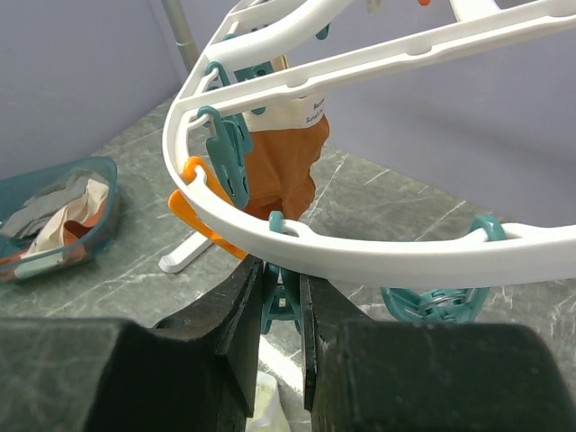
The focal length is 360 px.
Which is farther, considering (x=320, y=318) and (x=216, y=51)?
(x=216, y=51)

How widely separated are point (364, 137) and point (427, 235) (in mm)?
226

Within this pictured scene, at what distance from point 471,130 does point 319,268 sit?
1.705 ft

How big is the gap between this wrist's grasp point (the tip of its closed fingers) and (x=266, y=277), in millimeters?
20

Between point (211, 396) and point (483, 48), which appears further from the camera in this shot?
point (483, 48)

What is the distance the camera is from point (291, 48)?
9.49 inches

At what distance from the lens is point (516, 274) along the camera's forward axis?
0.097 metres

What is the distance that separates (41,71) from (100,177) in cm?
25.2

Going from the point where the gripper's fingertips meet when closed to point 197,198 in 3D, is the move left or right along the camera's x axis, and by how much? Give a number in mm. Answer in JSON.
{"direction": "left", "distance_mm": 33}

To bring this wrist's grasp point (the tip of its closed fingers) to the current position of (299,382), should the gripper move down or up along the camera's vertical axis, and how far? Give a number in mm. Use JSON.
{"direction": "down", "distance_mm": 210}

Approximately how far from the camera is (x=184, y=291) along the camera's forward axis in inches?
23.15

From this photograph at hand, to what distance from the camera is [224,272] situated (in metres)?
0.600

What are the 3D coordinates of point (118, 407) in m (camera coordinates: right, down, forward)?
(-0.017, 0.018, 0.033)

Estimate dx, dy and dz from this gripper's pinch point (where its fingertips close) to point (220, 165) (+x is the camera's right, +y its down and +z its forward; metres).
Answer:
(-0.036, -0.045, 0.046)

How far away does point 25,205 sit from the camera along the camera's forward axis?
71.9 centimetres

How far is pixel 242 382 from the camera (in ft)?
0.263

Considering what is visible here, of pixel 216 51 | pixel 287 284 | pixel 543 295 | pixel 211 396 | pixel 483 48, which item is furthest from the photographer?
pixel 543 295

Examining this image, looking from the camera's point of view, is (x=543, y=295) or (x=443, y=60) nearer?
(x=443, y=60)

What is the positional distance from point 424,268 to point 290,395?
43.6 cm

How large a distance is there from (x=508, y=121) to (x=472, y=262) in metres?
0.489

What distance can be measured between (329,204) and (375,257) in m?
0.558

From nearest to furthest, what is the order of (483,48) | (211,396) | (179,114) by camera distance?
(211,396) < (483,48) < (179,114)

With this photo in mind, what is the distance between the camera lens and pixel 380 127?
2.126 feet

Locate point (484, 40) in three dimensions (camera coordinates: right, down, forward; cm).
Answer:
(8.9, -8.1, 16.4)

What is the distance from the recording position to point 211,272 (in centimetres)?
60.4

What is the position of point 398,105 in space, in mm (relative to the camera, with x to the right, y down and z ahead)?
(174, -183, 595)

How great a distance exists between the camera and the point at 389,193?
2.151ft
